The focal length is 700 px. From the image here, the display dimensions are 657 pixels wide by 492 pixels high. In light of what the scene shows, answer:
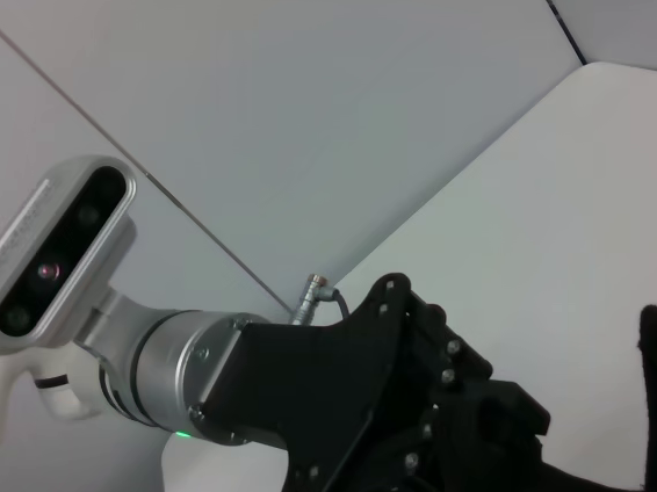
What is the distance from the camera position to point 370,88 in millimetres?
679

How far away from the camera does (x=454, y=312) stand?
1.891 feet

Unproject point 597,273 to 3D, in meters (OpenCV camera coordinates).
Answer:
(0.194, 0.020, 0.507)

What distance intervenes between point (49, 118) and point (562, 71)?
1.650 feet

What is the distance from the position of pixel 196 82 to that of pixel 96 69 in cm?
8.4

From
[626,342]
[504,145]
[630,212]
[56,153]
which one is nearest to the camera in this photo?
[626,342]

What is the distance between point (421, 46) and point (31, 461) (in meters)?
0.564

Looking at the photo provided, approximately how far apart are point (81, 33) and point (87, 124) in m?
0.077

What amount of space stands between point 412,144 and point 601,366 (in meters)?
0.333

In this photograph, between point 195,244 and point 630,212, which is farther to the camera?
point 195,244

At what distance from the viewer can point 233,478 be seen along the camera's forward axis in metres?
0.612

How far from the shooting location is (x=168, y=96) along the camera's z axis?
24.73 inches

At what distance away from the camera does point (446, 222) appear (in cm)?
67.7

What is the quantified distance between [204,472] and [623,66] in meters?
0.545

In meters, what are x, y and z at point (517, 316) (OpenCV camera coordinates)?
(0.142, 0.053, 0.528)

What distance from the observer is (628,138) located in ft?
1.939

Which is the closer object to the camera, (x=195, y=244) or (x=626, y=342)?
(x=626, y=342)

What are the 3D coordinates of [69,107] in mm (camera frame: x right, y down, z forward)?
(-222, -119, 608)

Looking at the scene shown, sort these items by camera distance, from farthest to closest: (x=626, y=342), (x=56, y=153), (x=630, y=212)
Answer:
(x=56, y=153) → (x=630, y=212) → (x=626, y=342)

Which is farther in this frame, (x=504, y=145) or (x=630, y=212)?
(x=504, y=145)

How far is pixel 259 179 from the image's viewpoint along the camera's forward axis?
683mm

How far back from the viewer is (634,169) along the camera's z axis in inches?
22.00

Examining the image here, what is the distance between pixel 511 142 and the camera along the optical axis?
0.705m
